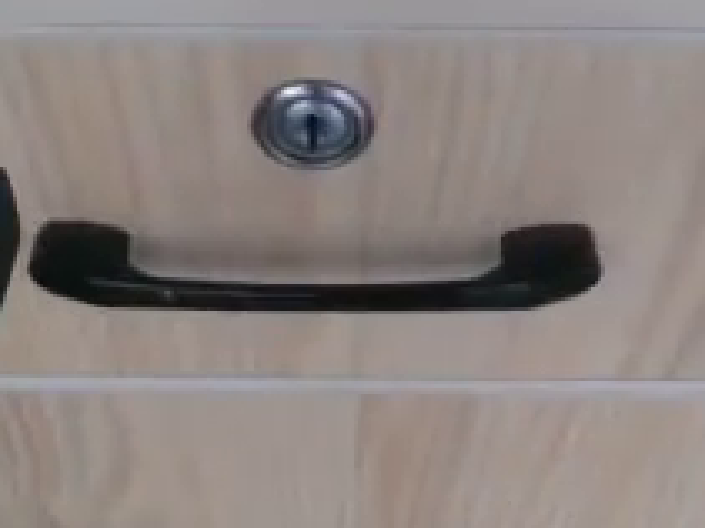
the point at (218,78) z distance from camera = 219 millimeters
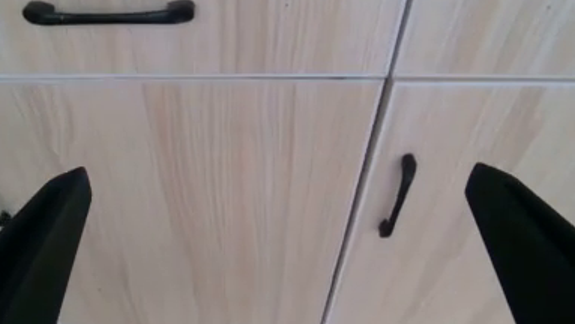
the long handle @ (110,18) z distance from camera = 346 millimeters
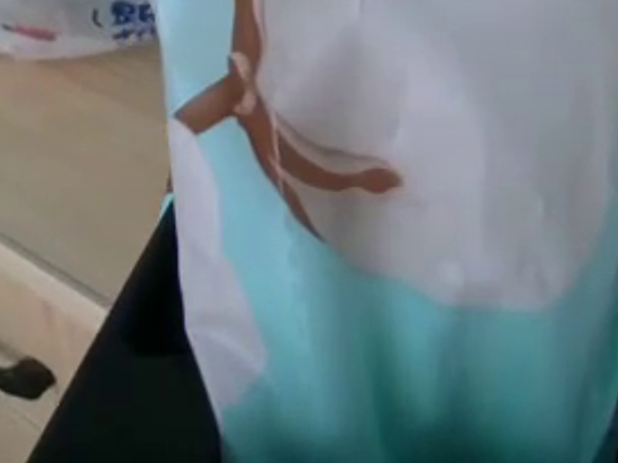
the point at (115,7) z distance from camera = 399 millimeters
